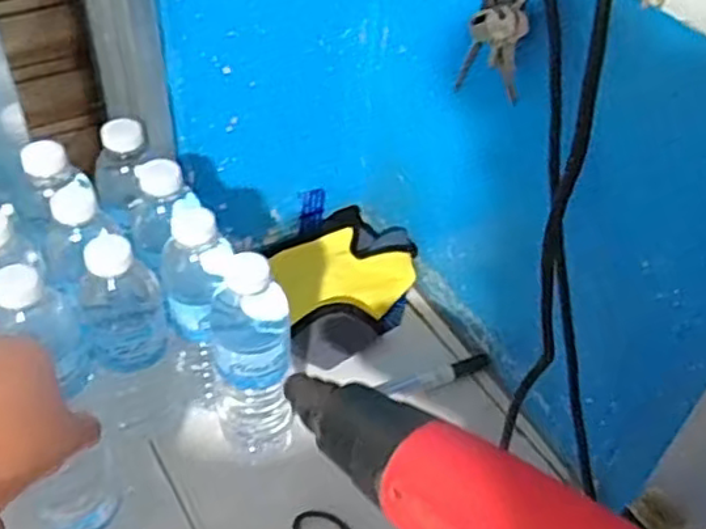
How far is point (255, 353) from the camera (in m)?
0.580
